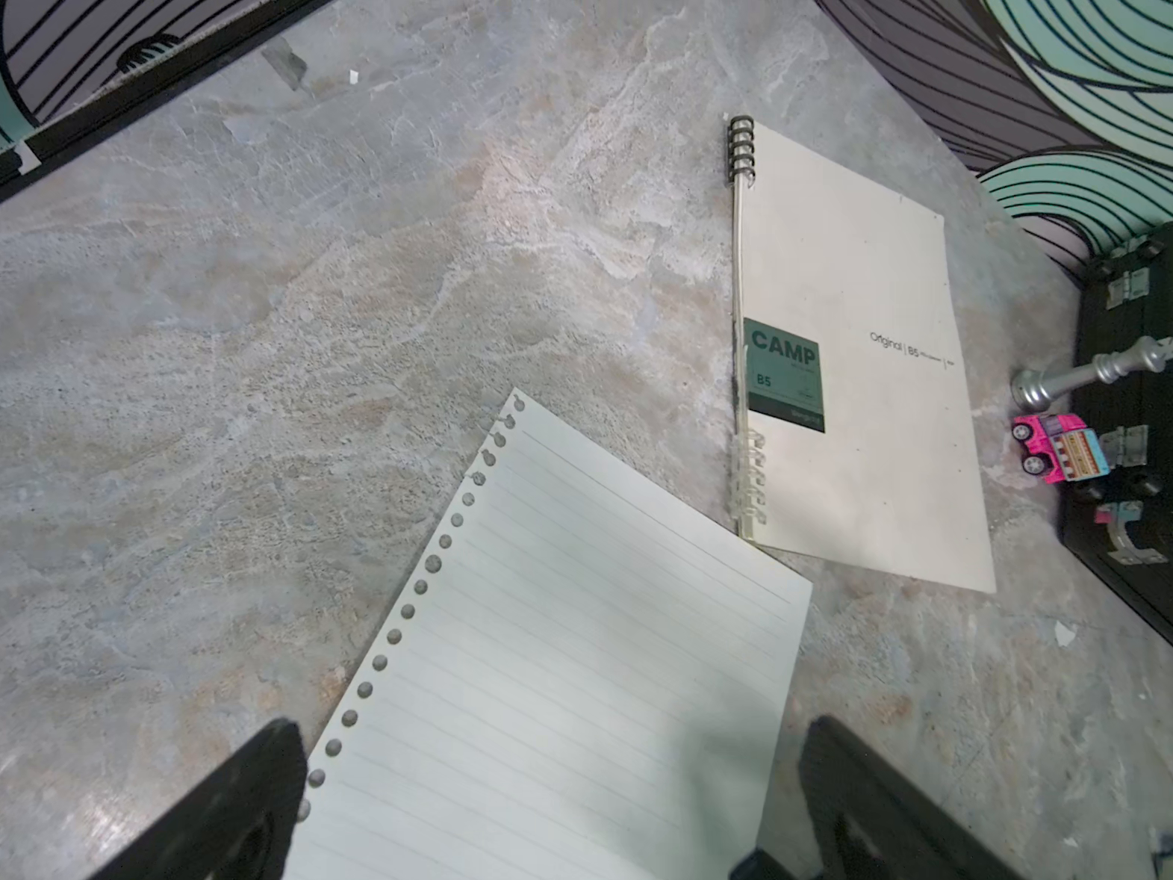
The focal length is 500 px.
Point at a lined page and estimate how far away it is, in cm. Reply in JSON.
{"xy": [552, 748], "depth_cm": 19.9}
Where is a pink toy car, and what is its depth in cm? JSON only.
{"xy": [1065, 453], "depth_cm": 33.5}
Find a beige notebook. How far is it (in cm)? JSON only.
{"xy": [856, 477], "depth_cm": 28.9}
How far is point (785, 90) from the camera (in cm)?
35.8
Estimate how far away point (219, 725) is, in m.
0.167
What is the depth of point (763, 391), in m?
0.281
